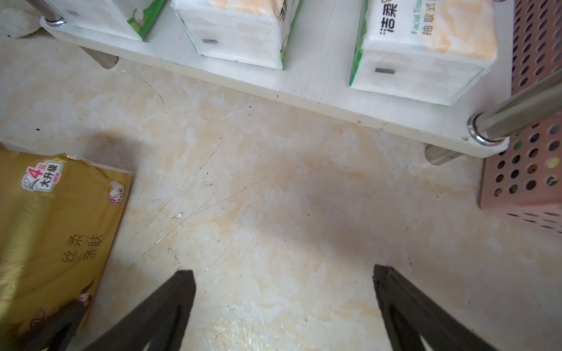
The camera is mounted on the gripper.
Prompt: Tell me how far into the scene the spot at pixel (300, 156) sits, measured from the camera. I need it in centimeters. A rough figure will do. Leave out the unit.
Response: 24

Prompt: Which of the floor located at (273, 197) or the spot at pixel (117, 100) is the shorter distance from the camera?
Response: floor located at (273, 197)

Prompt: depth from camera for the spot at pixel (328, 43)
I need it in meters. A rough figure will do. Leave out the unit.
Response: 0.20

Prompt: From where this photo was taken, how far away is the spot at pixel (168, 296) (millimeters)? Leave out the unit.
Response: 77

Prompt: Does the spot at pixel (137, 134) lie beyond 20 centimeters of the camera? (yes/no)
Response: Yes

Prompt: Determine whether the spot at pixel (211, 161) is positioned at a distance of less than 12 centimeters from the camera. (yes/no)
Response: No

